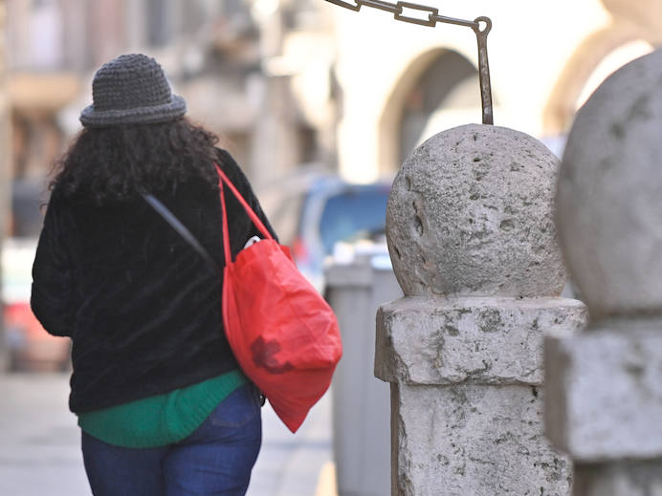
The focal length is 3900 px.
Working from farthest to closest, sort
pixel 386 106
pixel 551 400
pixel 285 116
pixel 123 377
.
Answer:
pixel 285 116 > pixel 386 106 > pixel 123 377 > pixel 551 400

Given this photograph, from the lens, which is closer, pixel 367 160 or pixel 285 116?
pixel 367 160

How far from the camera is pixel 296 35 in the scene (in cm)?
7050

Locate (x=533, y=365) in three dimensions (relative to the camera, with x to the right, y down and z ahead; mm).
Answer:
(498, 290, 9623)

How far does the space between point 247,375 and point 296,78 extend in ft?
198

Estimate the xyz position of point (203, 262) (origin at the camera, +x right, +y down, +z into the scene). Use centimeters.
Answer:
(-31, 4, 959)

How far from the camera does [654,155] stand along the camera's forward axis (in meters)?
5.95

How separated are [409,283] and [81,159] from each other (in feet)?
3.41

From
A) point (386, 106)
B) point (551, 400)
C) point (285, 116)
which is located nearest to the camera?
point (551, 400)

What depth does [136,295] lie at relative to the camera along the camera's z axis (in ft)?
31.3

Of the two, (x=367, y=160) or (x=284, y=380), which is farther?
(x=367, y=160)

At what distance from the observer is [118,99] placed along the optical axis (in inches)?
383

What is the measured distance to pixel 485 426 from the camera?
9739mm

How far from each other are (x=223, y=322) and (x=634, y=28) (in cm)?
3960

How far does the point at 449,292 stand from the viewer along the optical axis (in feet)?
32.8

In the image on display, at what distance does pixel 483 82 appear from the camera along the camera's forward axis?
1083 centimetres

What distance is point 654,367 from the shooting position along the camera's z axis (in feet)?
19.3

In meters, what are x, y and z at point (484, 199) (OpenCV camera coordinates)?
(0.39, -0.12, 9.94)

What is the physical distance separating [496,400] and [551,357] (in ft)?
12.0

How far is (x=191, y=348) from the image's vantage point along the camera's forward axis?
31.1 ft

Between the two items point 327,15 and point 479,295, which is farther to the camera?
point 327,15

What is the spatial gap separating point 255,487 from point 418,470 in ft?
40.1

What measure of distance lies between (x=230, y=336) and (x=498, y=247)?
821mm
